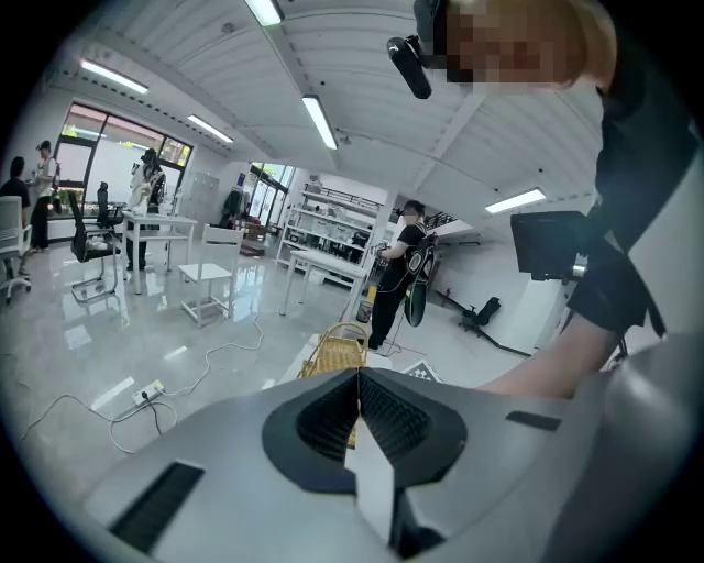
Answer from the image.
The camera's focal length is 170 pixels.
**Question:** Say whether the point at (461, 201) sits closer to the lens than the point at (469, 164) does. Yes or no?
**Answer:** No

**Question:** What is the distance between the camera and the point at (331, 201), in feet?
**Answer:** 11.2 ft

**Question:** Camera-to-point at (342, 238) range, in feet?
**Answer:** 11.6 ft

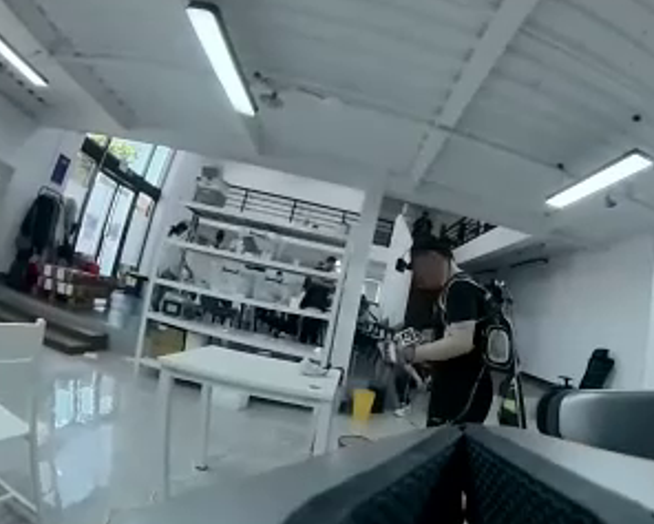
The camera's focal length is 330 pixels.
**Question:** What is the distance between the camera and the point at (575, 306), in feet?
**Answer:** 13.3 ft

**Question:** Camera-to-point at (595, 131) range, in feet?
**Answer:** 6.3 ft

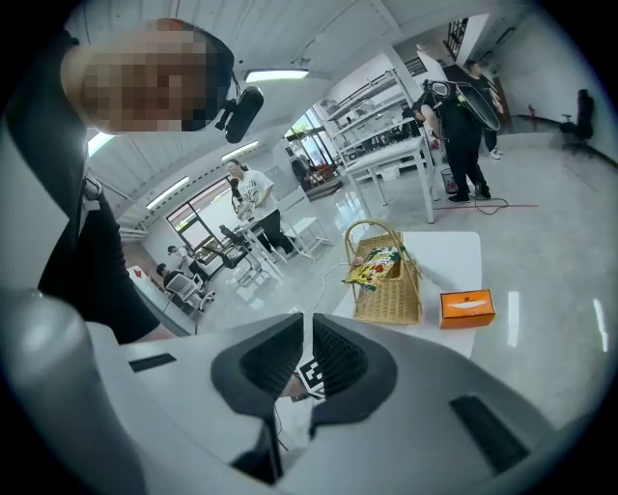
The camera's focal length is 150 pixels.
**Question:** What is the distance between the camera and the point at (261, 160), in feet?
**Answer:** 15.2 ft

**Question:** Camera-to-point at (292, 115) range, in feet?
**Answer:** 12.1 ft

